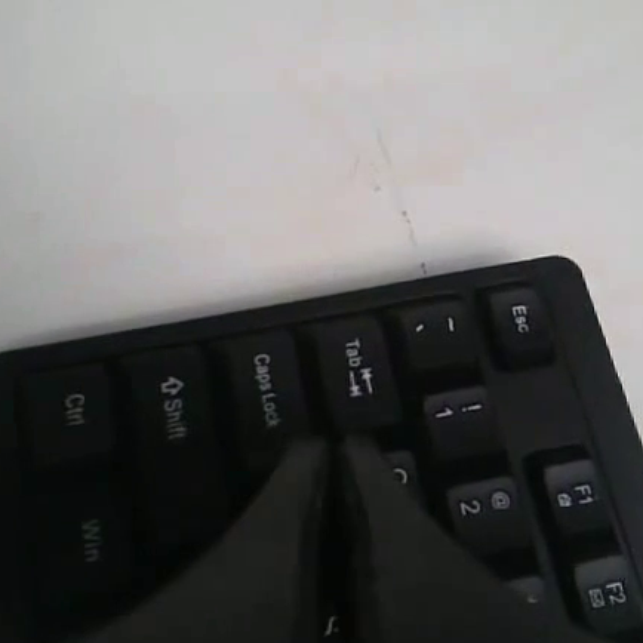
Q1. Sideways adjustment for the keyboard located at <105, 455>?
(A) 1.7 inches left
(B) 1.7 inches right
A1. A

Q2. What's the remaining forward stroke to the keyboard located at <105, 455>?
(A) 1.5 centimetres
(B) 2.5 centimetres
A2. B

